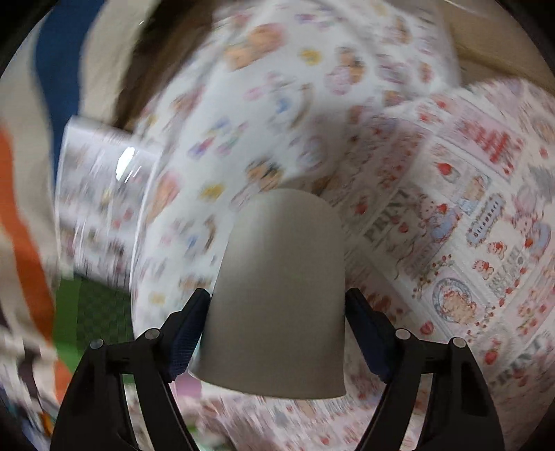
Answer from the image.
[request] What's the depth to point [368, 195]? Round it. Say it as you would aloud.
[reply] nineteen centimetres
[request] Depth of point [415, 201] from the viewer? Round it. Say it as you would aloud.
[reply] fifteen centimetres
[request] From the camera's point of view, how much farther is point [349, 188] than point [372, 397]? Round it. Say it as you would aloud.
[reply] seven centimetres
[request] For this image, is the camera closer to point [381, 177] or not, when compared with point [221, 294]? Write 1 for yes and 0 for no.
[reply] 0
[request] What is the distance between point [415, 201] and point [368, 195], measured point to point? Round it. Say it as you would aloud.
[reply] five centimetres
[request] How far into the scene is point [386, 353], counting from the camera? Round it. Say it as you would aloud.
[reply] six centimetres
